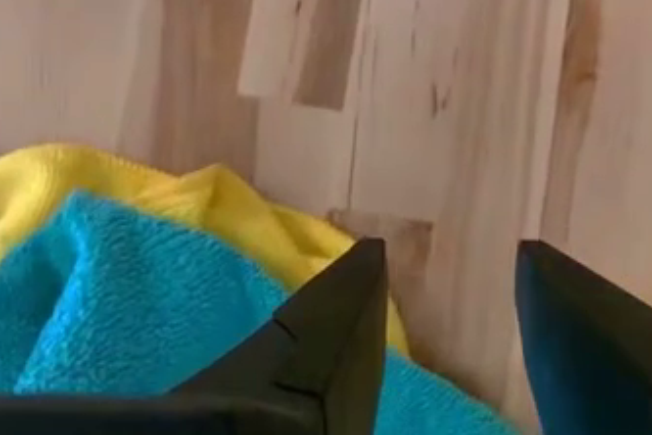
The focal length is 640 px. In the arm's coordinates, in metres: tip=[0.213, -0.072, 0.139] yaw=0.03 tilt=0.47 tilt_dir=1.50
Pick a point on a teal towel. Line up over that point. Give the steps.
Teal towel: pixel (67, 326)
Going straight down, the gripper lands at: (410, 254)
Offset right in the image ≈ -0.108 m
Offset up in the image ≈ -0.019 m
Image right, in the arm's axes = (cos(yaw), sin(yaw)) = (cos(0.03), sin(0.03)) = (1.000, 0.030)
Image up, in the arm's axes = (-sin(yaw), cos(yaw)) = (-0.030, 1.000)
Move = offset right · image right + offset up · image up = -0.108 · (1.000, 0.030) + (-0.019) · (-0.030, 1.000) = (-0.107, -0.022) m
New position = tip + move = (0.213, -0.072) + (-0.107, -0.022) = (0.106, -0.094) m
Length of the move = √((-0.107)² + (-0.022)²) = 0.109 m
Already lined up (within 0.02 m)? 0.109 ≥ 0.02, so no
